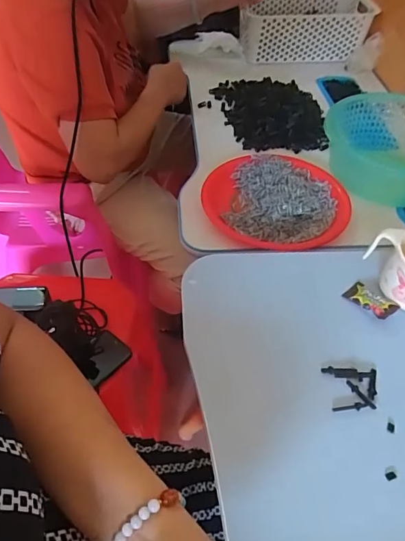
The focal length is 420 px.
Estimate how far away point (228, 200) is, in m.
0.676
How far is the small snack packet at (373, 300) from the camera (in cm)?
48.3
